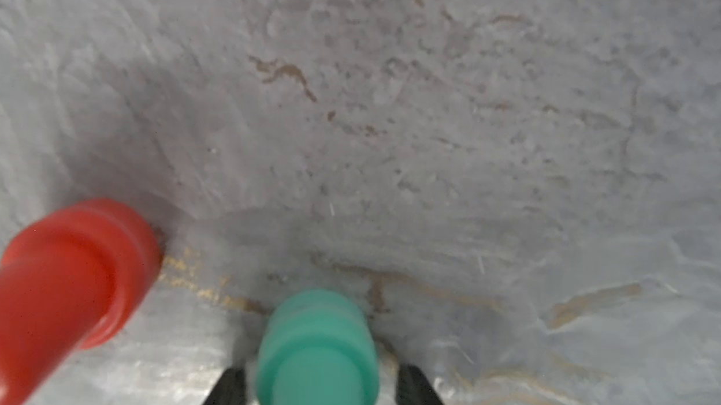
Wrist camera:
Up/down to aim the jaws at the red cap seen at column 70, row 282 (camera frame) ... up
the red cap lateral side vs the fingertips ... left
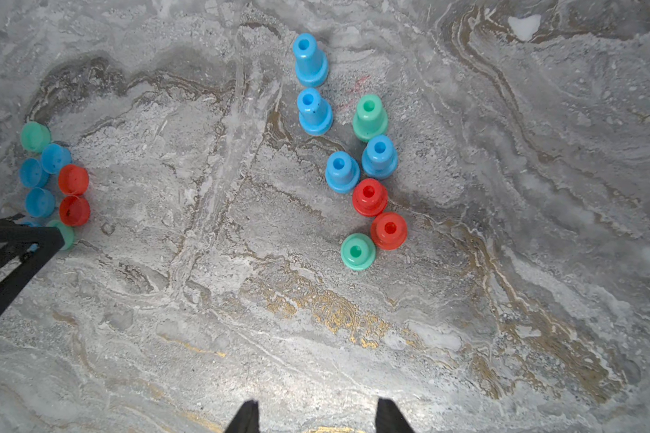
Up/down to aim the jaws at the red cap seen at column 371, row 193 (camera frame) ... up
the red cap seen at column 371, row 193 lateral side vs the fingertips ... right
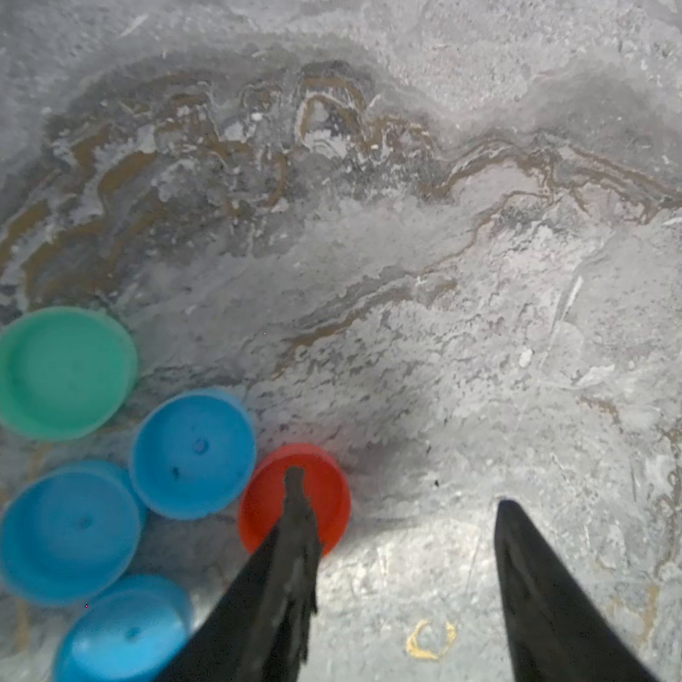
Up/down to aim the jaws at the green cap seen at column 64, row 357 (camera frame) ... up
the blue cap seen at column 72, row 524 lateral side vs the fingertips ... left
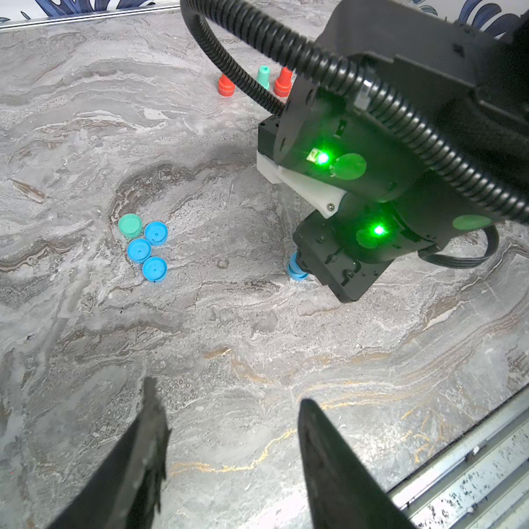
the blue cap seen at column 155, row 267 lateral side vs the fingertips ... left
